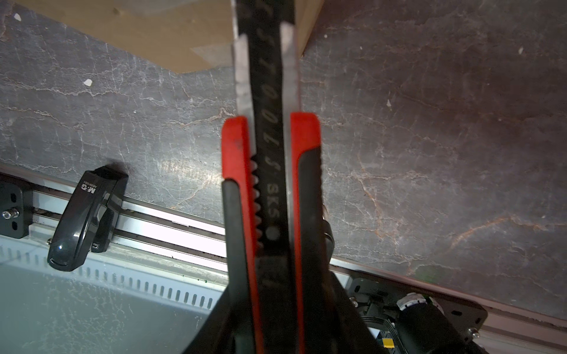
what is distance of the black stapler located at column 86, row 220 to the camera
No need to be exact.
approximately 20 centimeters
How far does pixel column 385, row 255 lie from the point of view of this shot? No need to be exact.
approximately 26 centimeters
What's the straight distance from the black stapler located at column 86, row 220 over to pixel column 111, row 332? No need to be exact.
approximately 19 centimeters
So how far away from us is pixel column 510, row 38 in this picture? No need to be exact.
approximately 20 centimeters
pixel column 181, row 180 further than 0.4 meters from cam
no
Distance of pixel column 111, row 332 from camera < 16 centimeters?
no
